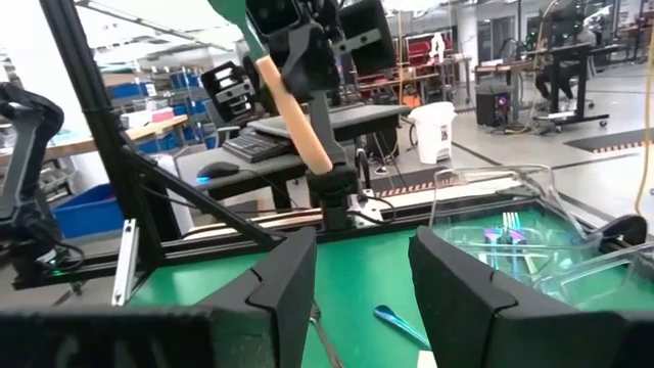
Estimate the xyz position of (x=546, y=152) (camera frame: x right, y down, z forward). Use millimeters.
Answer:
(2181, -334, 3334)

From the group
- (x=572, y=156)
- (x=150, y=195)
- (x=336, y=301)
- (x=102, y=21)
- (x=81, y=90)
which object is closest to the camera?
(x=336, y=301)

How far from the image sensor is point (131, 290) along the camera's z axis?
0.556 meters

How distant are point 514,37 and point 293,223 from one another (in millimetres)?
5361

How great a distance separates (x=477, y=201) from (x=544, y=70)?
419.5 centimetres

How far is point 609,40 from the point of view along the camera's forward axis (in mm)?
4749

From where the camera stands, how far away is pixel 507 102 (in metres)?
4.373

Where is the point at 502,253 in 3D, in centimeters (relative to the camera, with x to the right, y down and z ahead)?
(25.3, 9.9, 48.7)

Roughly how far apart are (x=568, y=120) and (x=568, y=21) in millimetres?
1078

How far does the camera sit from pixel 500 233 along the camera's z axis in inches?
20.79

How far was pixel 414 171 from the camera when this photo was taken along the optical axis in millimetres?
3494

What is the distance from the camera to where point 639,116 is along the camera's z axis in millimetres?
3734

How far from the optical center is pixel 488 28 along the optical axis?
4.839 metres

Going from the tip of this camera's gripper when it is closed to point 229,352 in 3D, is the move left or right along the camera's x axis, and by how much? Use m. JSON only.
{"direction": "left", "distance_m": 0.023}

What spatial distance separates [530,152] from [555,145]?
326mm

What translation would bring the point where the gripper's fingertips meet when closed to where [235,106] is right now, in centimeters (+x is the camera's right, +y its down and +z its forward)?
(-10.8, -9.8, 22.6)

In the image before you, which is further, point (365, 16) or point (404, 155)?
point (404, 155)

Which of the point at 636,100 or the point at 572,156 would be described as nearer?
the point at 572,156

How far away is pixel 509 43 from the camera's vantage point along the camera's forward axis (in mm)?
4755

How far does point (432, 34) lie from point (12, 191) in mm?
5468

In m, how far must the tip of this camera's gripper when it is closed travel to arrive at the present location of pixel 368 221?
0.528

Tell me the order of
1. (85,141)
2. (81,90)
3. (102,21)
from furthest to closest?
(102,21) → (85,141) → (81,90)

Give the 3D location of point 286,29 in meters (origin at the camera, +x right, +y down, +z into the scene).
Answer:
(-0.042, -0.146, 0.308)

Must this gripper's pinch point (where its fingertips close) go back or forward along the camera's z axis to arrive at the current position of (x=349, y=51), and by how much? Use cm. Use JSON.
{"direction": "forward", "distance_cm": 19.2}

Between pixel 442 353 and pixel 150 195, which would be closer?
pixel 442 353

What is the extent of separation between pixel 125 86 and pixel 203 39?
1381 millimetres

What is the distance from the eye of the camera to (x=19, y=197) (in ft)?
2.025
